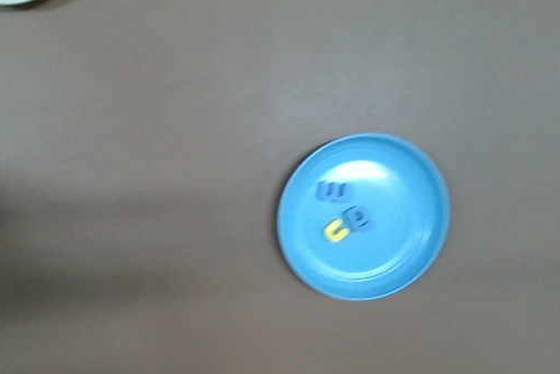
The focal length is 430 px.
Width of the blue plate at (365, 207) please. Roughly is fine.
Approximately 20 cm.
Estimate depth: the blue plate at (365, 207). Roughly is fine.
Approximately 51 cm.
